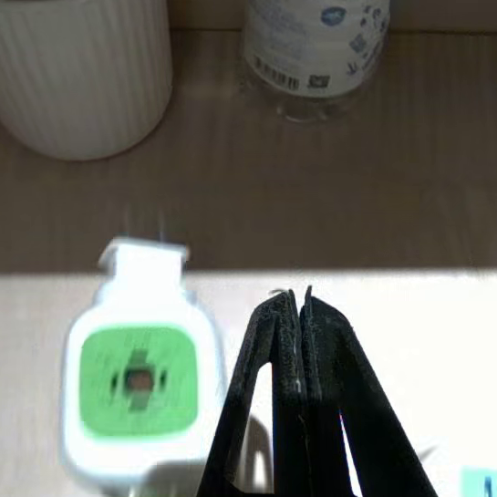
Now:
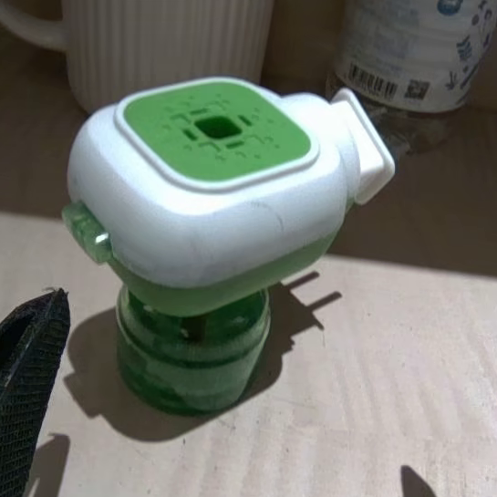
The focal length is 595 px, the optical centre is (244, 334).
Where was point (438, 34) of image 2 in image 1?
[327, 39]
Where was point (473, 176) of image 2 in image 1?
[387, 140]
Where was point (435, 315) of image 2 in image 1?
hidden
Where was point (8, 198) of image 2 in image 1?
out of view
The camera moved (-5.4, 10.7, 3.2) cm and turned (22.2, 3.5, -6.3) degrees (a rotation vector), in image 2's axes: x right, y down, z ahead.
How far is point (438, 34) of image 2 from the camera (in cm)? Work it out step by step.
Match in image 1: (327, 39)
Lens distortion: small
Without the rotation = (327, 39) rotated by (-22.2, -3.5, 6.3) degrees = (300, 299)
Shift in y = 299 - 34 = 265 px
Pixels from centre = 299 - 334 = -35 px
Depth = (focal length · move down - pixels from centre · move ahead) / shift = (595 · 10.7 - (-35) · 3.2) / 265 = (6366.5 - (-112)) / 265 = 6478.5 / 265 = 24.4 cm
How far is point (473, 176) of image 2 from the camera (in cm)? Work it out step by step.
Match in image 1: (387, 140)
Lens distortion: small
Without the rotation = (387, 140) rotated by (-22.2, -3.5, 6.3) degrees = (350, 391)
Shift in y = 391 - 176 = 215 px
Pixels from centre = 391 - 334 = 57 px
Depth = (focal length · move down - pixels from centre · move ahead) / shift = (595 · 10.7 - 57 · 3.2) / 215 = (6366.5 - 182.4) / 215 = 6184.1 / 215 = 28.8 cm
